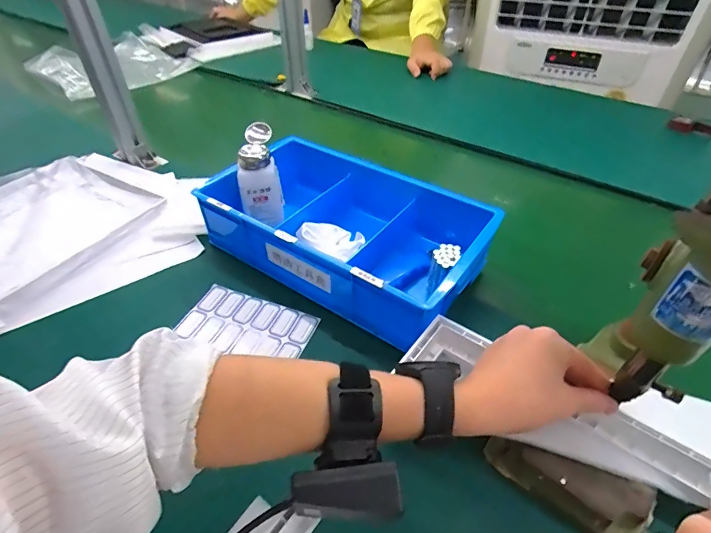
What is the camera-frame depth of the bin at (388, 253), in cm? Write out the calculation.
Opposite edges: (211, 177), (447, 310)
True span parallel to the image plane ≈ 35.9 cm
Apparent span = √((447 − 211)² + (310 − 177)²) = 271 px
Focal length ≈ 410 px
Distance = focal length × true span ÷ apparent span = 410 × 35.9 ÷ 271 = 54.3 cm
